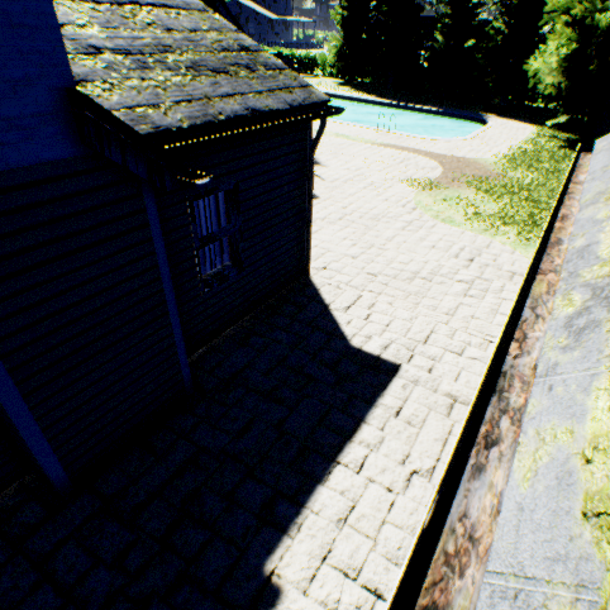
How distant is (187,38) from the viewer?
590 centimetres

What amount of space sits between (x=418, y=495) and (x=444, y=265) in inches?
254

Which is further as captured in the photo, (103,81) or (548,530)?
(103,81)

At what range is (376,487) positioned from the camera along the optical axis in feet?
15.9

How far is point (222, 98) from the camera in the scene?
574 cm

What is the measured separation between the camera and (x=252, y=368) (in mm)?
6648

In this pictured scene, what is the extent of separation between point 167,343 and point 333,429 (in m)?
2.54

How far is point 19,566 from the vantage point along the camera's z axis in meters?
4.16

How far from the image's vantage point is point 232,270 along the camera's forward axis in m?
7.16

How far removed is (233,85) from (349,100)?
30.7m

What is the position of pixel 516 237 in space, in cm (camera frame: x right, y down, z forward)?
(615, -193, 1140)

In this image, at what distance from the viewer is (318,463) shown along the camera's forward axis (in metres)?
5.15

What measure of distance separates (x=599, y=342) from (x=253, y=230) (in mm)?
6192

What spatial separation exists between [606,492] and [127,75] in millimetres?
5728

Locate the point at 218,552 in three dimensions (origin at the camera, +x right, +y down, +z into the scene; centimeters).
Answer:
(-92, 266, 424)

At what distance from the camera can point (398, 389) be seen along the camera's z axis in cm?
630

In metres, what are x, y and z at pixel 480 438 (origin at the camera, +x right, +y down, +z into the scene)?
(0.73, 0.55, 1.59)

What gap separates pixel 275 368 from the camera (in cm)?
666

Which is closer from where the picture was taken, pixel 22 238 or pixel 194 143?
pixel 22 238

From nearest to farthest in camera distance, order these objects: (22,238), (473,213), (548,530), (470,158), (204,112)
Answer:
(548,530) < (22,238) < (204,112) < (473,213) < (470,158)

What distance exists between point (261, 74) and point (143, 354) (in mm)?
4584

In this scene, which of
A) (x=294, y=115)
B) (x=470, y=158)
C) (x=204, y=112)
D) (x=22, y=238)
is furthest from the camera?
(x=470, y=158)

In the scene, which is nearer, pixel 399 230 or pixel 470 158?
pixel 399 230
